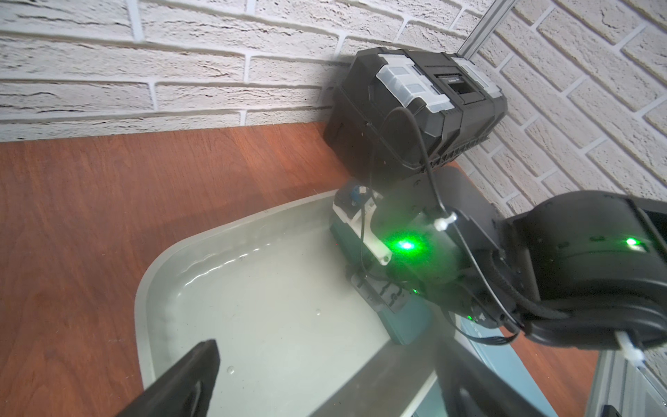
Question: Estimate the camera's range to the surface at [429, 352].
Answer: 29.2 cm

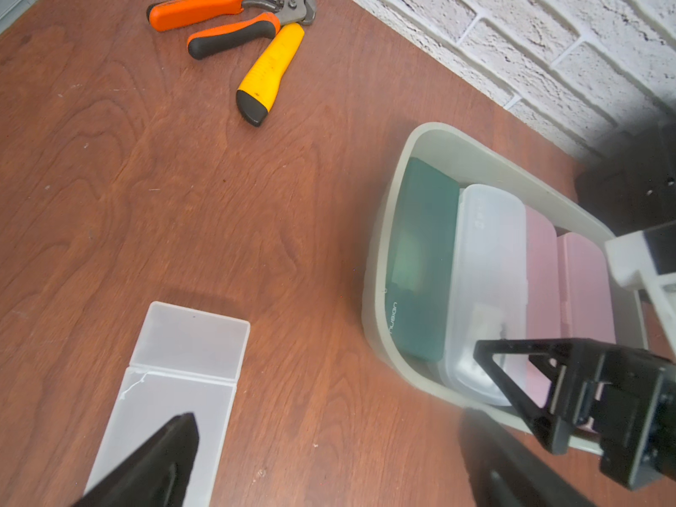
Question: Estimate the camera's range to the surface at [38, 66].
Answer: 23.6 cm

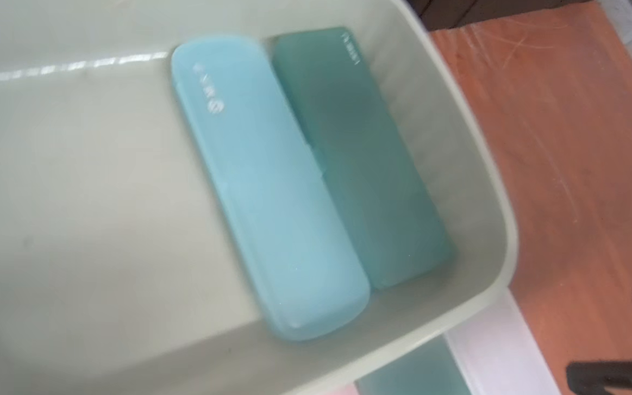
Question: Estimate the camera's range to the surface at [630, 142].
Answer: 47.6 cm

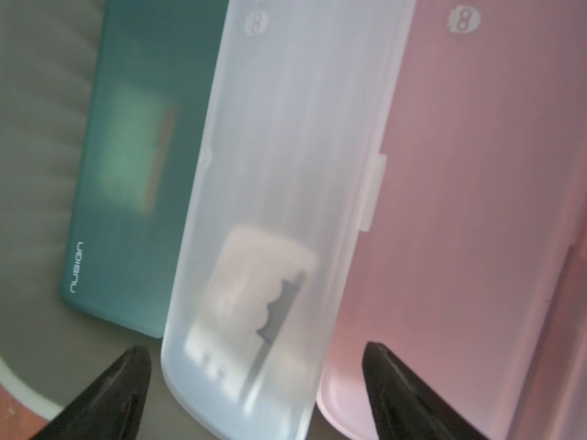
Question: Estimate the camera's range to the surface at [289, 160].
Answer: 11.0 cm

